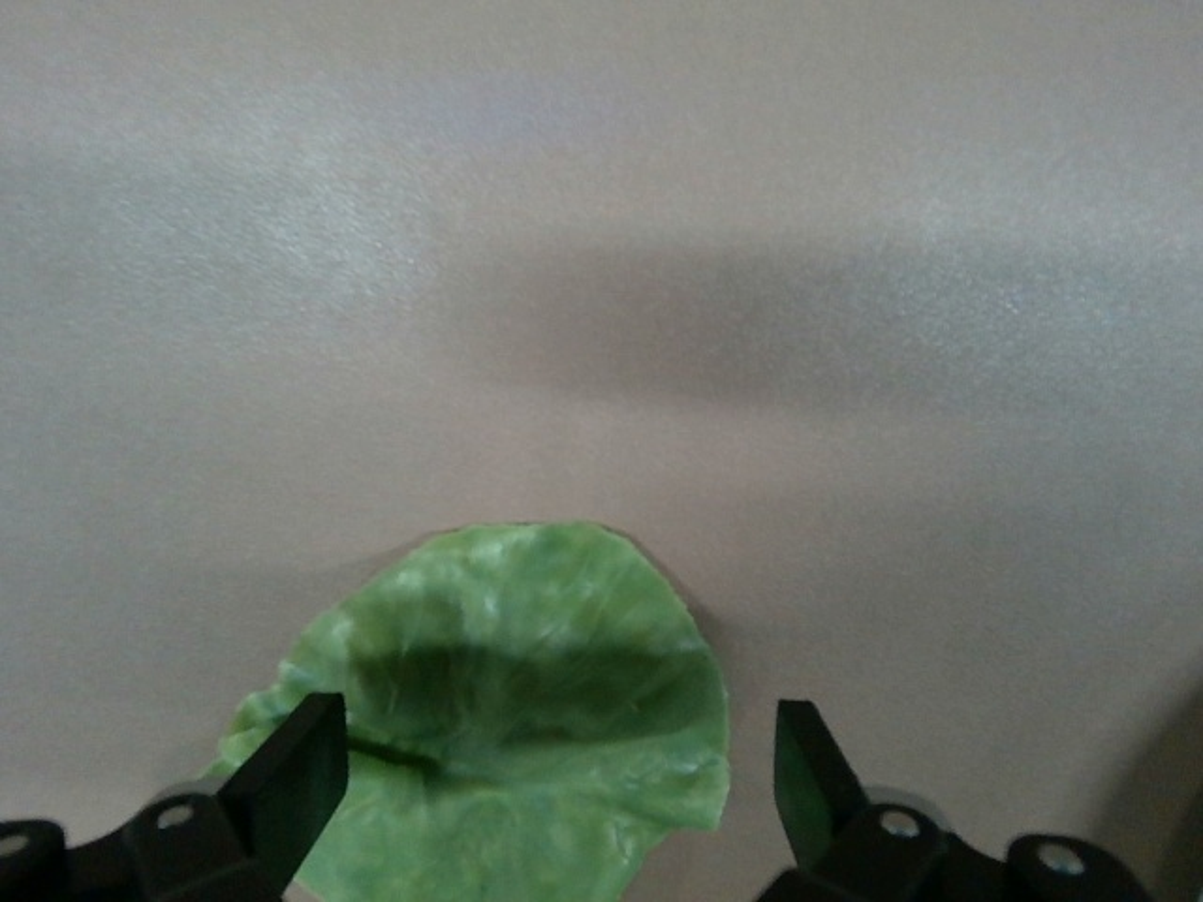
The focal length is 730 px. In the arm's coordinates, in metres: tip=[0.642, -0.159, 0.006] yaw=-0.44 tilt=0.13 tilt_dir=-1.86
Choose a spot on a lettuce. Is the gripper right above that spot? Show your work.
Lettuce: pixel (510, 713)
Spot straight below the gripper: (561, 731)
Error right in the picture ≈ -0.011 m
Error up in the picture ≈ 0.005 m
Picture right, in the arm's axes = (cos(yaw), sin(yaw)) = (cos(-0.44), sin(-0.44)) = (0.905, -0.426)
Picture up, in the arm's axes = (-sin(yaw), cos(yaw)) = (0.426, 0.905)
Move = error right × picture right + error up × picture up = -0.011 × (0.905, -0.426) + 0.005 × (0.426, 0.905) = (-0.008, 0.009) m
Goal = tip + move = (0.642, -0.159) + (-0.008, 0.009) = (0.634, -0.150) m
Length of the move = √((-0.008)² + 0.009²) = 0.012 m
Lined up (within 0.02 m)? 0.012 < 0.02, so yes
